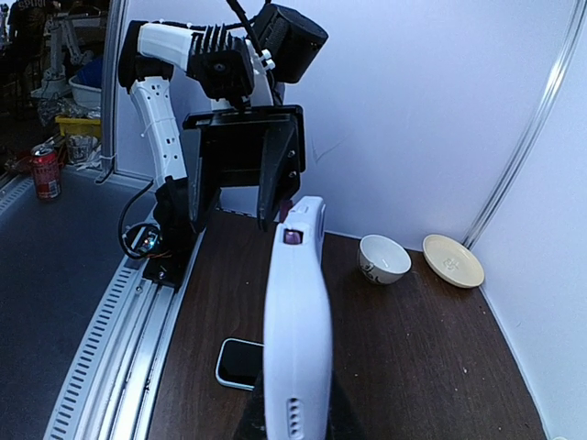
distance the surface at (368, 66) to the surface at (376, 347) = 21.4 inches.
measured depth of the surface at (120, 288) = 17.5 inches.
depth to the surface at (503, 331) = 24.5 inches.
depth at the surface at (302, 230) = 3.8 inches.
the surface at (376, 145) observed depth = 26.9 inches.
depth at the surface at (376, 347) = 19.5 inches.
